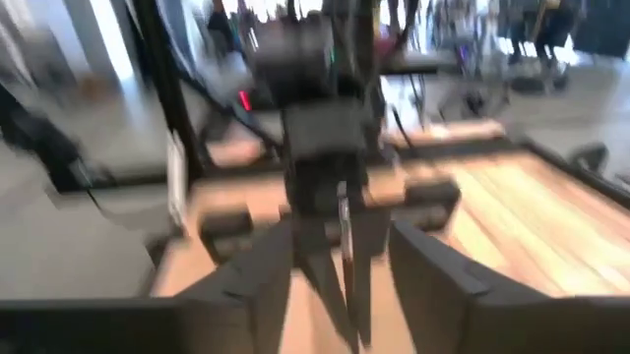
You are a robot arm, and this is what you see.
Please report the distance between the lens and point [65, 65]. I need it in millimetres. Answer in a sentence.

In this image, the depth of point [65, 65] is roughly 4045 millimetres.

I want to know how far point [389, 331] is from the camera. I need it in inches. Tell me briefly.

The z-distance from the camera to point [389, 331] is 13.7 inches.

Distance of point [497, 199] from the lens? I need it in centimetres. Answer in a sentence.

Relative to the camera, point [497, 199] sits at a depth of 55.4 centimetres.

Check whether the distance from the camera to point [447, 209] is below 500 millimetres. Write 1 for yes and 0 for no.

1

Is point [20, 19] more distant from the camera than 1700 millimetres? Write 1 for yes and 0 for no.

1

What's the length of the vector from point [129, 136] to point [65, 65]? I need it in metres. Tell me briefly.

The estimated distance from point [65, 65] to point [129, 136] is 1.784 metres.

